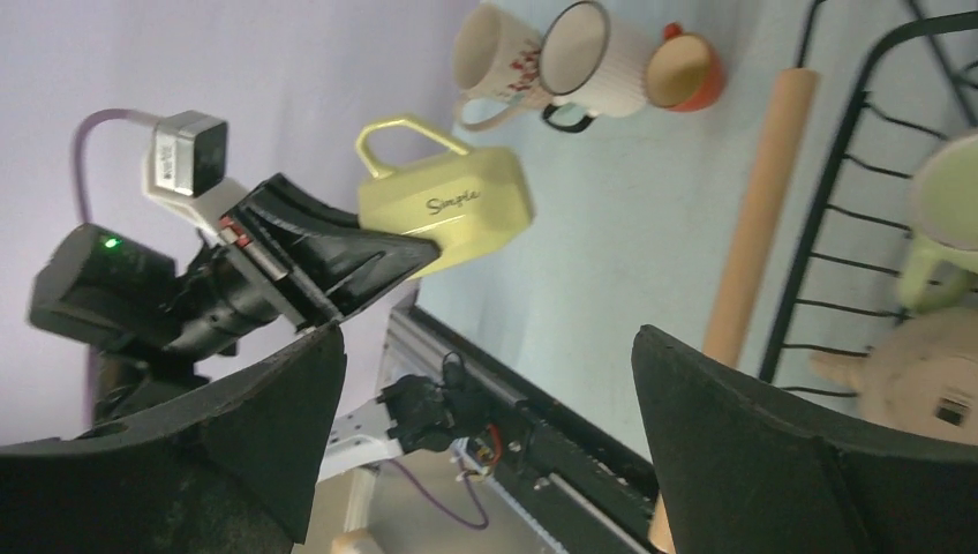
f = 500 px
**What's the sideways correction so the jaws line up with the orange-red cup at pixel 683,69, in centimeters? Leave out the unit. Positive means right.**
+18.2

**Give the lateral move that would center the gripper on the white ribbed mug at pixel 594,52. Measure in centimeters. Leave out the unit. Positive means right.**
+10.0

